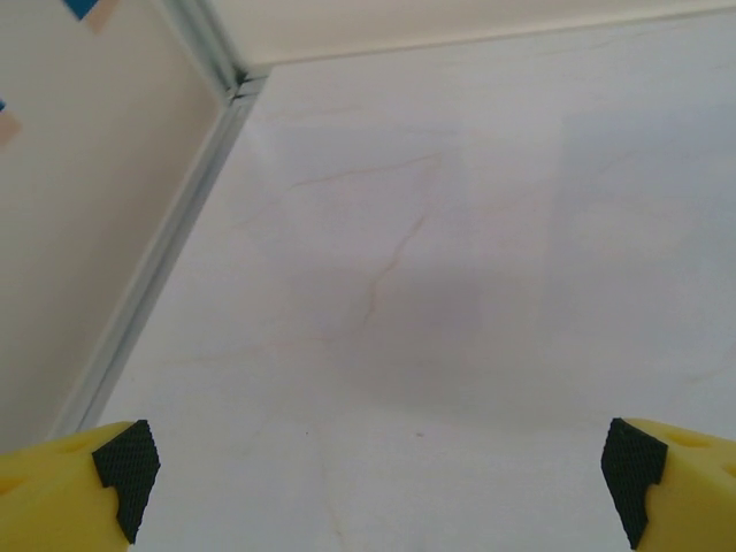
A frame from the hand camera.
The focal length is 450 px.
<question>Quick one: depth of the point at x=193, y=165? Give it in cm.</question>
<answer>about 48 centimetres</answer>
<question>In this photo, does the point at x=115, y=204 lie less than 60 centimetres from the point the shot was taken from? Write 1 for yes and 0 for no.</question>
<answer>1</answer>
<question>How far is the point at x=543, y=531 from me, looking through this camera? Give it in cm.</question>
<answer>about 22 centimetres</answer>
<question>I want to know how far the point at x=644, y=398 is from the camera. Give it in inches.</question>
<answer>about 9 inches</answer>
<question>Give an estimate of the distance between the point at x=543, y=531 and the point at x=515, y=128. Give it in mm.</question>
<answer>about 289 millimetres</answer>
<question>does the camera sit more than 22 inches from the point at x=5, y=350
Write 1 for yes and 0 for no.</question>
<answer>0</answer>
